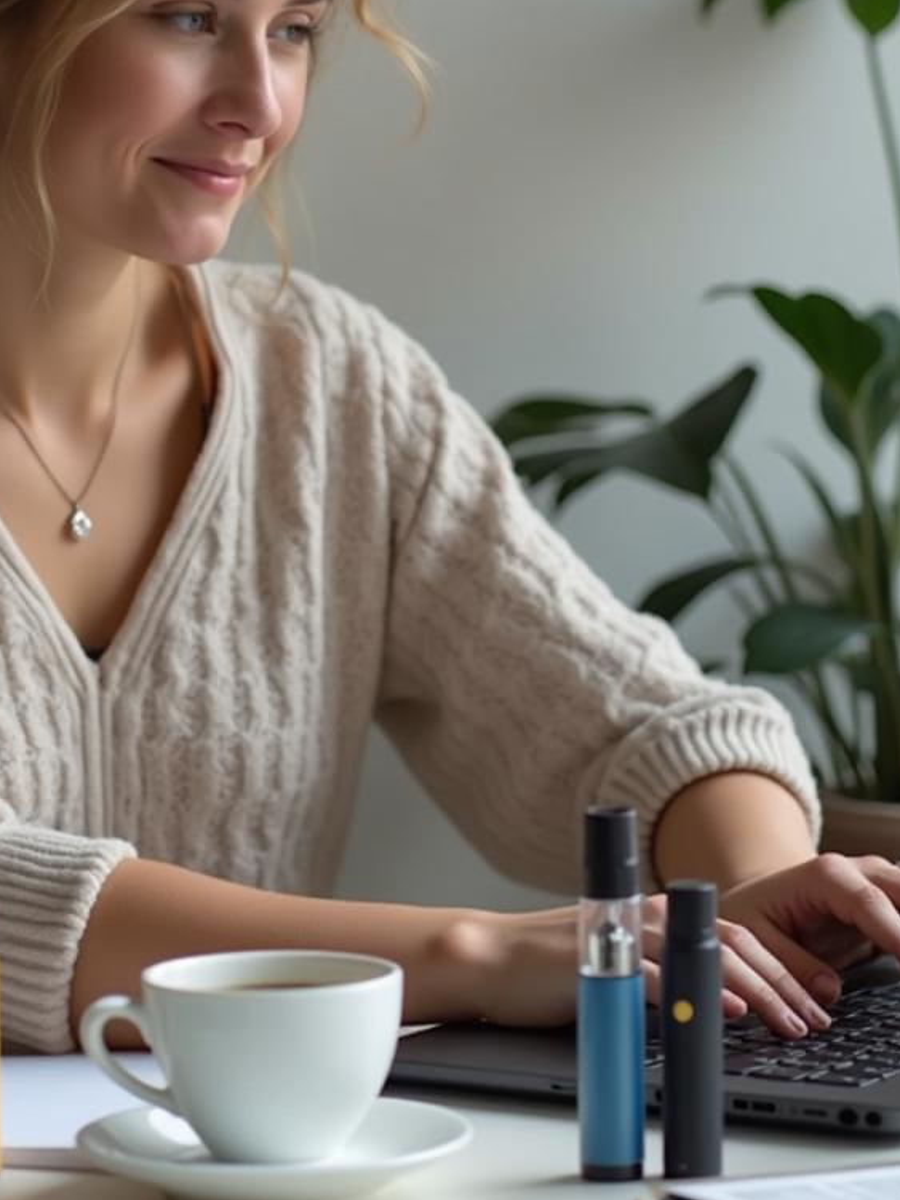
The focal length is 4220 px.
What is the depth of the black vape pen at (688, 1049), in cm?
154.3
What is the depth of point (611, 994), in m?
1.544
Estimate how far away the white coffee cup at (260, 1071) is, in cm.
151.5
